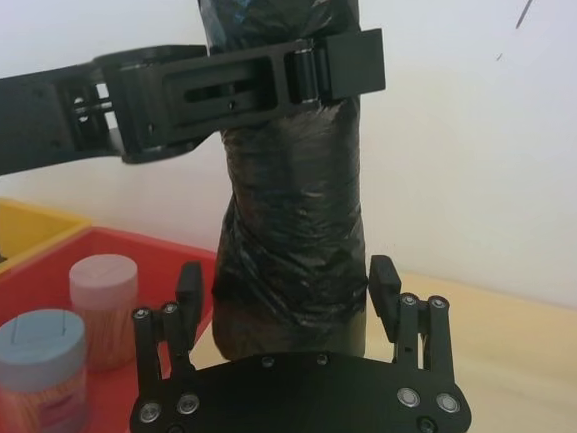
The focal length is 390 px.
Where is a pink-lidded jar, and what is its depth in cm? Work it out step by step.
Position in the image: (103, 280)
Opposite edges: (104, 254), (104, 369)
Apparent size = 369 - 254 = 115 px
Actual size ≈ 9.0 cm
Depth = focal length × actual size / apparent size = 390 × 9.0 / 115 = 30.5 cm
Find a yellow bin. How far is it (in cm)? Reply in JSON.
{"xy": [30, 230], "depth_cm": 42.3}
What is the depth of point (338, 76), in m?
0.105
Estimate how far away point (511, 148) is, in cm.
30.7
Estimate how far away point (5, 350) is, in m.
0.215
